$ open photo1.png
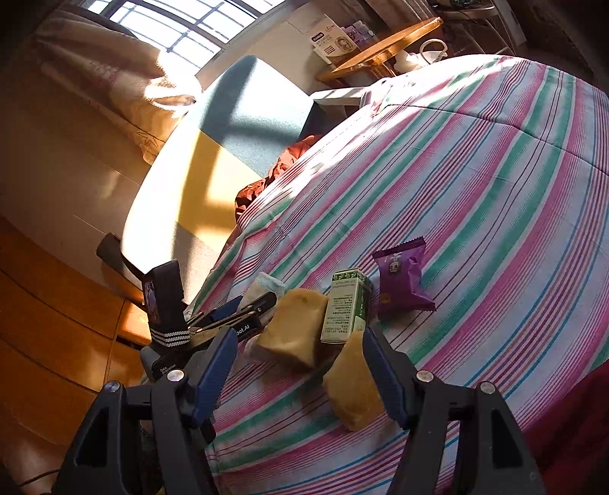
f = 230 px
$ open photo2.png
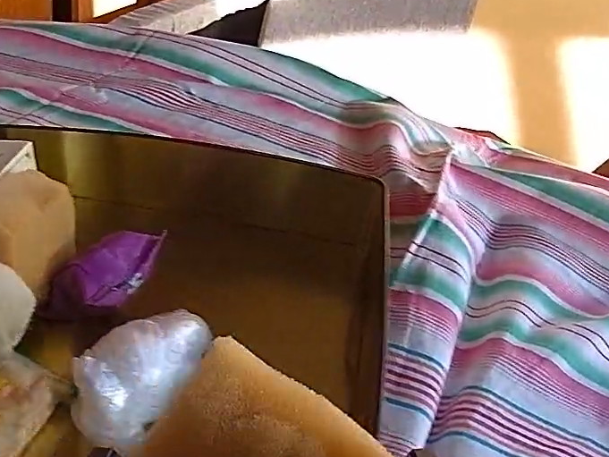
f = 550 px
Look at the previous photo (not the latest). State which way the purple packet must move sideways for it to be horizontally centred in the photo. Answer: Left.
